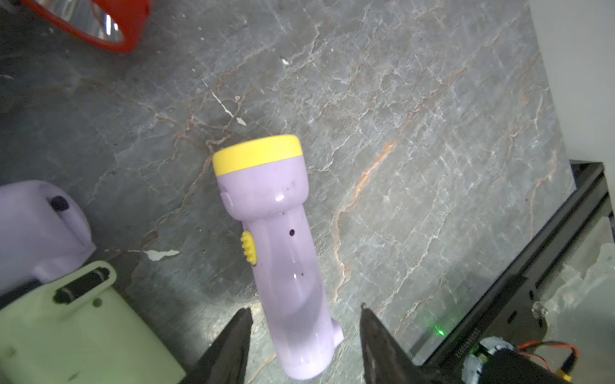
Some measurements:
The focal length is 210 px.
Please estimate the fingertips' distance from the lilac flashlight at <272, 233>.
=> approx 3.8 cm
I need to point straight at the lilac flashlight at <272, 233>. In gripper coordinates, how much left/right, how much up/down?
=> left by 1.6 cm, up by 2.4 cm
